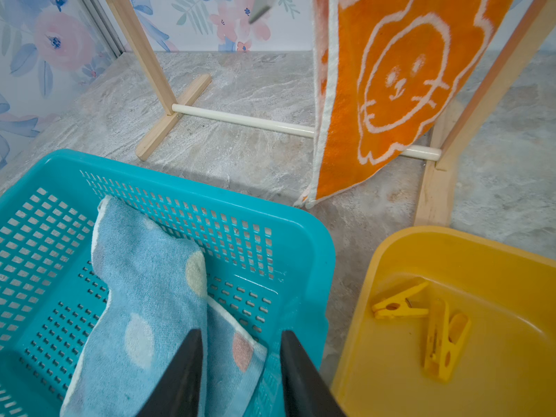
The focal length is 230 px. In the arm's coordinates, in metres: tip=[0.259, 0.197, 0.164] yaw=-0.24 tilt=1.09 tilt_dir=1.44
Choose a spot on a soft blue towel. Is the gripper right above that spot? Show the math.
Soft blue towel: pixel (151, 267)
Going straight down, the gripper lands at: (282, 366)
Error right in the image ≈ -0.114 m
Error up in the image ≈ 0.073 m
Image right, in the arm's axes = (cos(yaw), sin(yaw)) = (cos(-0.24), sin(-0.24)) = (0.971, -0.238)
Image up, in the arm's axes = (-sin(yaw), cos(yaw)) = (0.238, 0.971)
Move = error right * image right + error up * image up = -0.114 * (0.971, -0.238) + 0.073 * (0.238, 0.971) = (-0.093, 0.098) m
Goal = tip + move = (0.259, 0.197) + (-0.093, 0.098) = (0.166, 0.295) m
Distance to move = sqrt((-0.093)^2 + 0.098^2) = 0.135 m
Lined up (within 0.02 m)? 0.135 >= 0.02, so no
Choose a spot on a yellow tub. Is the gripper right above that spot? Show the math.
Yellow tub: pixel (524, 371)
Going straight down, the gripper lands at: (282, 366)
Error right in the image ≈ 0.187 m
Error up in the image ≈ -0.003 m
Image right, in the arm's axes = (cos(yaw), sin(yaw)) = (cos(-0.24), sin(-0.24)) = (0.971, -0.238)
Image up, in the arm's axes = (-sin(yaw), cos(yaw)) = (0.238, 0.971)
Move = error right * image right + error up * image up = 0.187 * (0.971, -0.238) + (-0.003) * (0.238, 0.971) = (0.181, -0.047) m
Goal = tip + move = (0.259, 0.197) + (0.181, -0.047) = (0.440, 0.150) m
Distance to move = sqrt(0.181^2 + (-0.047)^2) = 0.187 m
Lined up (within 0.02 m)? 0.187 >= 0.02, so no
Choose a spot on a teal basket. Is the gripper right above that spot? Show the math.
Teal basket: pixel (17, 303)
Going straight down, the gripper lands at: (282, 366)
Error right in the image ≈ -0.309 m
Error up in the image ≈ 0.060 m
Image right, in the arm's axes = (cos(yaw), sin(yaw)) = (cos(-0.24), sin(-0.24)) = (0.971, -0.238)
Image up, in the arm's axes = (-sin(yaw), cos(yaw)) = (0.238, 0.971)
Move = error right * image right + error up * image up = -0.309 * (0.971, -0.238) + 0.060 * (0.238, 0.971) = (-0.286, 0.132) m
Goal = tip + move = (0.259, 0.197) + (-0.286, 0.132) = (-0.027, 0.329) m
Distance to move = sqrt((-0.286)^2 + 0.132^2) = 0.315 m
Lined up (within 0.02 m)? 0.315 >= 0.02, so no
